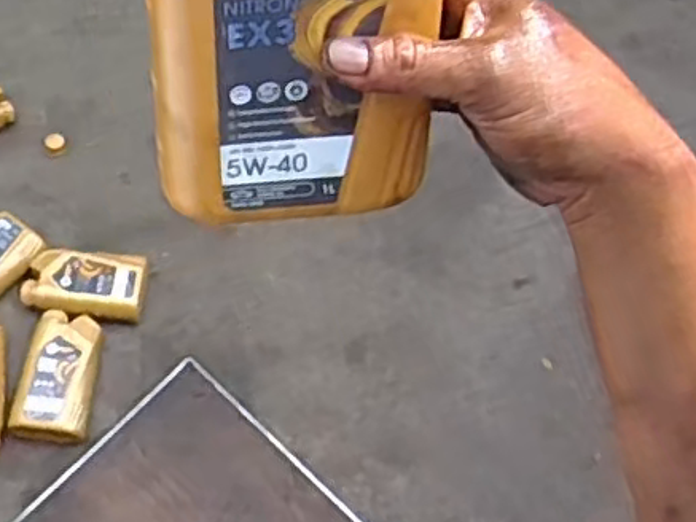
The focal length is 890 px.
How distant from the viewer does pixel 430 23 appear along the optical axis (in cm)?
35.4

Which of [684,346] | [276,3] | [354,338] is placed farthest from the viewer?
[354,338]

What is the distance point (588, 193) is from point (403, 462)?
127.9 centimetres

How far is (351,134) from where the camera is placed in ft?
1.219

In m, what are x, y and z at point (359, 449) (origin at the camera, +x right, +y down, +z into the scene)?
(0.013, 0.311, 1.590)

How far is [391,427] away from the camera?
161.4cm

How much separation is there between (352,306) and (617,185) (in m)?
1.342

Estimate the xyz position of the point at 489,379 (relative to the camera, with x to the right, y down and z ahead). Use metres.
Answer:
(0.251, 0.206, 1.712)

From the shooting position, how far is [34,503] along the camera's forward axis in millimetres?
1457

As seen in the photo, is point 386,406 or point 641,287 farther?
point 386,406

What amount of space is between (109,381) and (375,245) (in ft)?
1.808

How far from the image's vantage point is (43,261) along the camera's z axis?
1590 mm

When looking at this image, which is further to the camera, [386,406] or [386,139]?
[386,406]

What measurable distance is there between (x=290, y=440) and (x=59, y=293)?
0.475 meters

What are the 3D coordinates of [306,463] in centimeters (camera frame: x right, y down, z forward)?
(-7.4, 33.0, 155.6)

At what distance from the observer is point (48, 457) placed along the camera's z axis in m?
1.470

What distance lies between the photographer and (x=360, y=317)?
5.515ft

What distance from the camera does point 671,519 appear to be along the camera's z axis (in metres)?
0.385

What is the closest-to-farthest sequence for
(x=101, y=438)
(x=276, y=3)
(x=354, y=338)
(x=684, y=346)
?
(x=276, y=3), (x=684, y=346), (x=101, y=438), (x=354, y=338)

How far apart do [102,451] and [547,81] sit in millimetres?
1301

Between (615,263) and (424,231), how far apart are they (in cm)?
144.1

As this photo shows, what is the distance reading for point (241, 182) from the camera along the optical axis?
376 millimetres

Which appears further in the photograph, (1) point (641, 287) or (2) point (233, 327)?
(2) point (233, 327)
